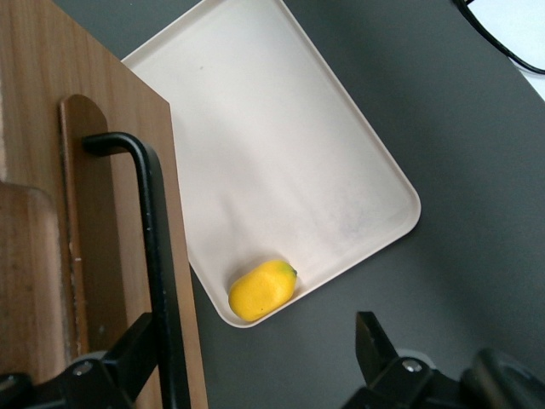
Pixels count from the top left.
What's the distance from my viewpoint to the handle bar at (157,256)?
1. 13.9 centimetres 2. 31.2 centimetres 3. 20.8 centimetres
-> 1.
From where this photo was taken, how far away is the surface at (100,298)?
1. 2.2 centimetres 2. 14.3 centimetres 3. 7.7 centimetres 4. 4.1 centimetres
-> 2.
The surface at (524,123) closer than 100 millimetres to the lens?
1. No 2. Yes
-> 1.
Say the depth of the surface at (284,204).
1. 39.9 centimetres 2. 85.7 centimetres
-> 1.
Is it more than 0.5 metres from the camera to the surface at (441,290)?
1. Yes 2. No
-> 2.
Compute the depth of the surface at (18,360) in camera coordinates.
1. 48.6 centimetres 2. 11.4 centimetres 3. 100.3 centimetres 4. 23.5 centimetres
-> 2.
